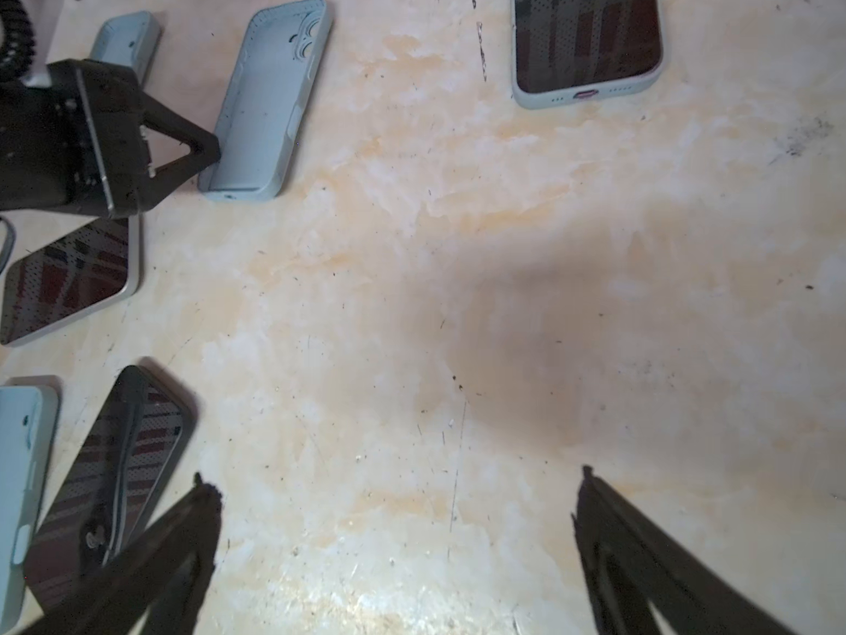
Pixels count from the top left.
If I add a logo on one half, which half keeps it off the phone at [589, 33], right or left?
left
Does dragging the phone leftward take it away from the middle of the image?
no
